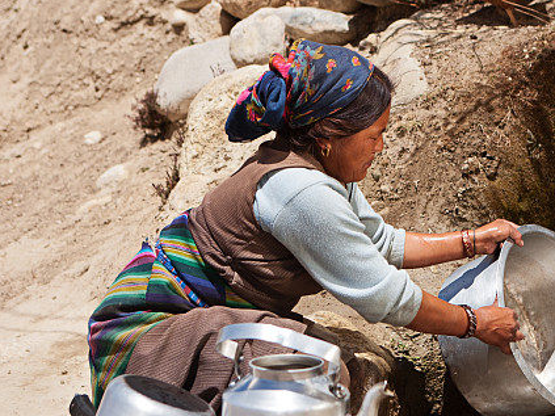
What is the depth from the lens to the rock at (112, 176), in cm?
725.0
